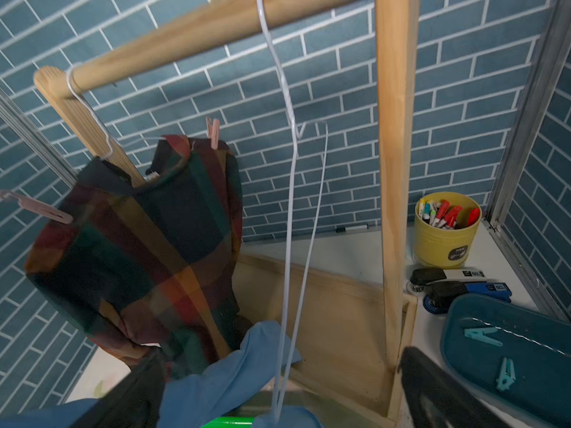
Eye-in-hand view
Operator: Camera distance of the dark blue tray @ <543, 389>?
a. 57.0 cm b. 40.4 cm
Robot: b
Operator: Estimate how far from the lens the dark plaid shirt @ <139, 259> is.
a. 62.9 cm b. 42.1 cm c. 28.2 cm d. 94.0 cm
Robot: b
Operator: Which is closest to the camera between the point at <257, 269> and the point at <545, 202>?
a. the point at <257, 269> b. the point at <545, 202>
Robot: b
